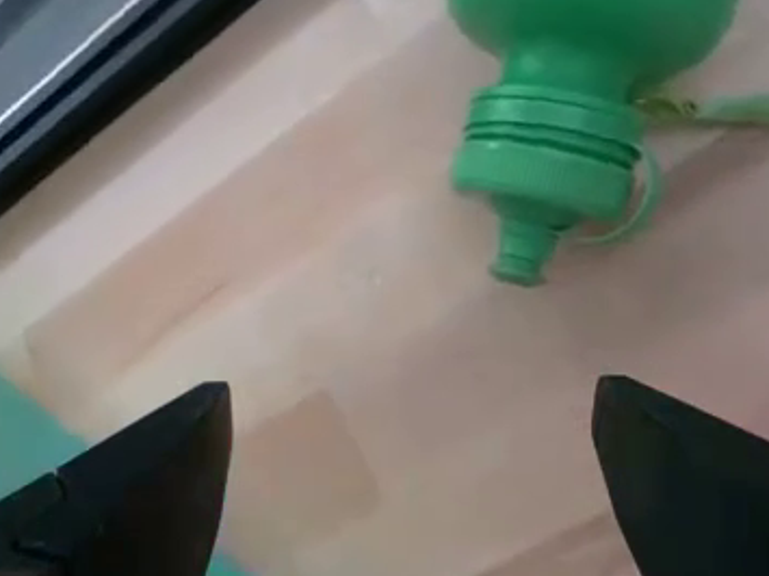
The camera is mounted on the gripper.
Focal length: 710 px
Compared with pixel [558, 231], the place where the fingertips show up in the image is lower.
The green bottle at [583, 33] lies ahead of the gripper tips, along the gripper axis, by 3 in.
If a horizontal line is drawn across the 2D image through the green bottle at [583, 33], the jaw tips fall below it.
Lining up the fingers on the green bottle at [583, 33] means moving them 2 in right and 2 in up.
